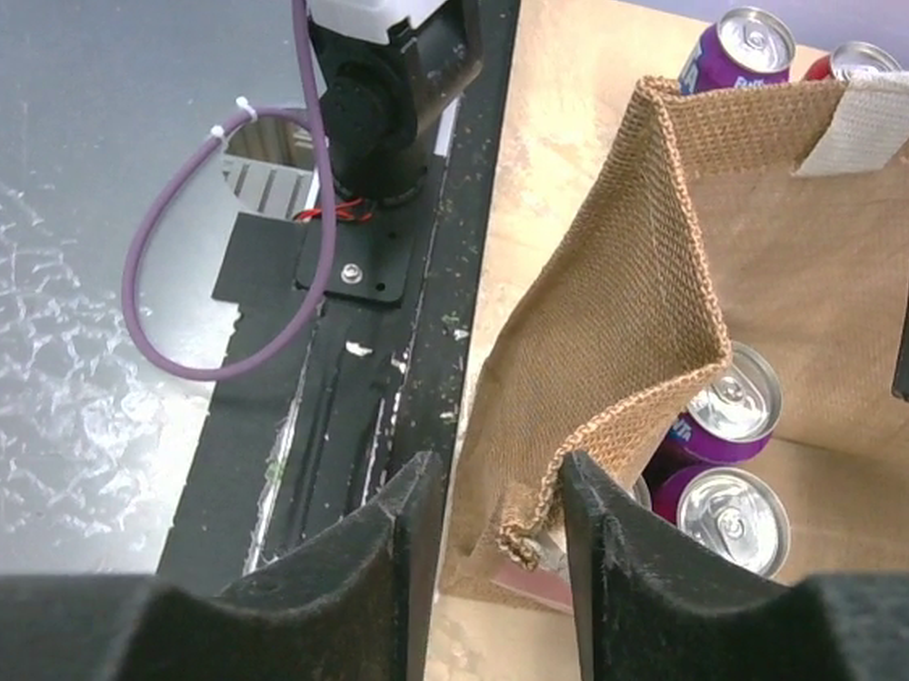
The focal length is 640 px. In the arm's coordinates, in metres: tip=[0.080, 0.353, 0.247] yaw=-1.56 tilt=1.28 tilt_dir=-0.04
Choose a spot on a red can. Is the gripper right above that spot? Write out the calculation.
Red can: at (856, 55)
Spot straight below the gripper: (439, 572)
Error right in the image ≈ 0.254 m
Error up in the image ≈ 0.316 m
Image right, in the arm's axes = (cos(yaw), sin(yaw)) = (cos(-1.56), sin(-1.56)) = (0.011, -1.000)
Image up, in the arm's axes = (-sin(yaw), cos(yaw)) = (1.000, 0.011)
Move = error right * image right + error up * image up = 0.254 * (0.011, -1.000) + 0.316 * (1.000, 0.011) = (0.319, -0.251) m
New position = tip + move = (0.080, 0.353) + (0.319, -0.251) = (0.399, 0.102) m
Distance to move = sqrt(0.319^2 + (-0.251)^2) = 0.406 m
Lined up (within 0.02 m)? 0.406 >= 0.02, so no
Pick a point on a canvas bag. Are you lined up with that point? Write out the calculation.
Canvas bag: at (697, 248)
Spot straight below the gripper: (439, 572)
Error right in the image ≈ 0.051 m
Error up in the image ≈ 0.055 m
Image right, in the arm's axes = (cos(yaw), sin(yaw)) = (cos(-1.56), sin(-1.56)) = (0.011, -1.000)
Image up, in the arm's axes = (-sin(yaw), cos(yaw)) = (1.000, 0.011)
Move = error right * image right + error up * image up = 0.051 * (0.011, -1.000) + 0.055 * (1.000, 0.011) = (0.056, -0.050) m
New position = tip + move = (0.080, 0.353) + (0.056, -0.050) = (0.136, 0.303) m
Distance to move = sqrt(0.056^2 + (-0.050)^2) = 0.075 m
Lined up (within 0.02 m)? 0.075 >= 0.02, so no
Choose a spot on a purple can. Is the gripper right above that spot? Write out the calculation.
Purple can: at (748, 47)
Spot straight below the gripper: (439, 572)
Error right in the image ≈ 0.176 m
Error up in the image ≈ 0.309 m
Image right, in the arm's axes = (cos(yaw), sin(yaw)) = (cos(-1.56), sin(-1.56)) = (0.011, -1.000)
Image up, in the arm's axes = (-sin(yaw), cos(yaw)) = (1.000, 0.011)
Move = error right * image right + error up * image up = 0.176 * (0.011, -1.000) + 0.309 * (1.000, 0.011) = (0.311, -0.173) m
New position = tip + move = (0.080, 0.353) + (0.311, -0.173) = (0.391, 0.180) m
Distance to move = sqrt(0.311^2 + (-0.173)^2) = 0.356 m
Lined up (within 0.02 m)? 0.356 >= 0.02, so no
